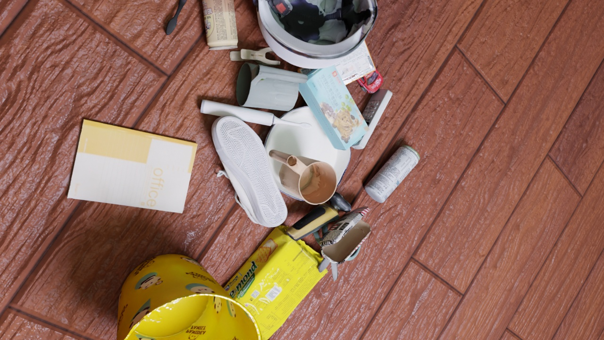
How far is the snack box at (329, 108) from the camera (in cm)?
89.5
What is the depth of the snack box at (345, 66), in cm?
91.8
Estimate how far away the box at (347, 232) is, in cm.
95.6
